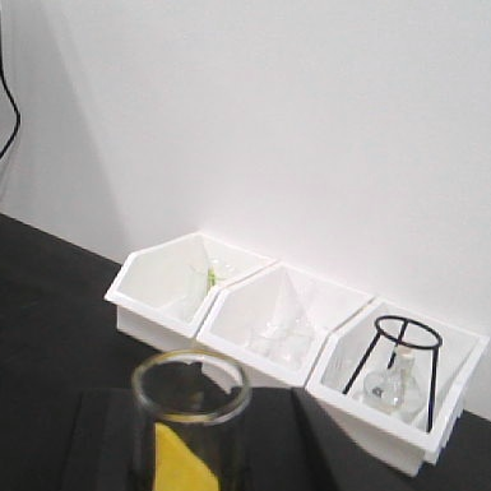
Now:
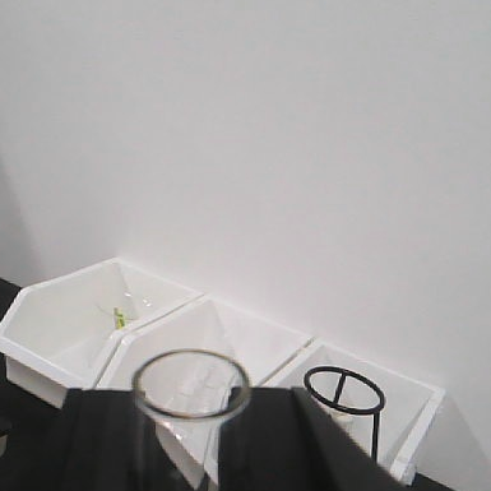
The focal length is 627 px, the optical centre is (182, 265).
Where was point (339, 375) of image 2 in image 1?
[402, 322]
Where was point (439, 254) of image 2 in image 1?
[486, 223]
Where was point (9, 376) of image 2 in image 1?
[119, 326]
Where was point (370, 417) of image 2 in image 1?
[430, 352]
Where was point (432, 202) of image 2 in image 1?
[481, 179]
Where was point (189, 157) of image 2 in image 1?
[268, 144]
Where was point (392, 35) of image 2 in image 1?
[449, 41]
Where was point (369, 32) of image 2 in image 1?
[429, 39]
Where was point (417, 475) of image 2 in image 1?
[463, 411]
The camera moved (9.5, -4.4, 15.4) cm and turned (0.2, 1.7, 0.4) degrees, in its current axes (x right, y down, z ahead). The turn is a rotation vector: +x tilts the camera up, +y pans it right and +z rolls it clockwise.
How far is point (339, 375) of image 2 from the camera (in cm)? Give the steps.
Same point in image 1: (402, 322)
Lens distortion: small
Without the rotation = (402, 322) rotated by (-0.2, -1.7, -0.4) degrees = (382, 322)
Disparity in y = 322 - 375 = -53 px
Pixels from centre = 322 - 265 = 57 px
Depth = (focal length * move down - pixels from centre * move ahead) / disparity = (627 * (-4.4) - 57 * 15.4) / (-53) = (-2758.8 - 877.8) / (-53) = -3636.6 / (-53) = 68.6 cm
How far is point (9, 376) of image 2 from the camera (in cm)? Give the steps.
Same point in image 1: (119, 326)
Lens distortion: small
Without the rotation = (119, 326) rotated by (-0.2, -1.7, -0.4) degrees = (101, 329)
Disparity in x = 101 - 9 = 92 px
Pixels from centre = 101 - 182 = -81 px
Depth = (focal length * move right - pixels from centre * move ahead) / disparity = (627 * 9.5 - (-81) * 15.4) / 92 = (5956.5 - (-1247.4)) / 92 = 7203.9 / 92 = 78.3 cm
